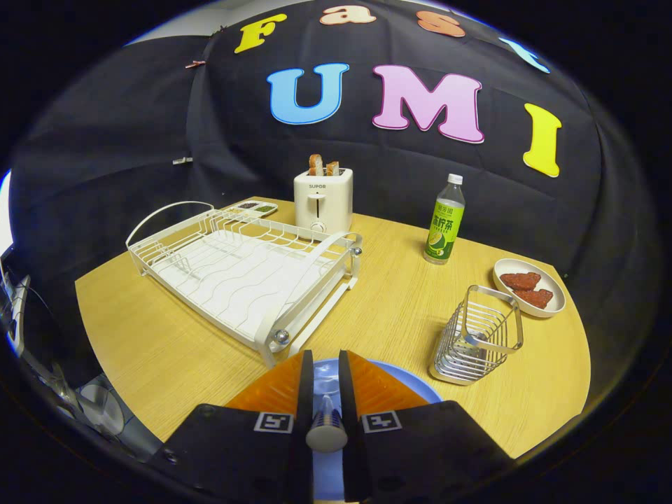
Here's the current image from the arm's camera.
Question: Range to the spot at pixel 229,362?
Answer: About 23.5 cm.

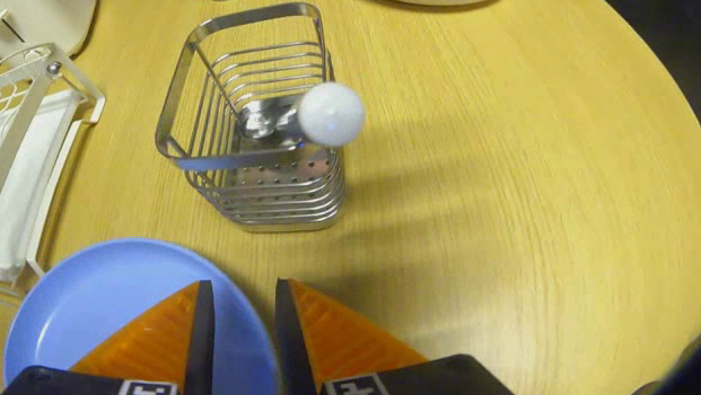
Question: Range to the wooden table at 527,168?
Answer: About 21.6 cm.

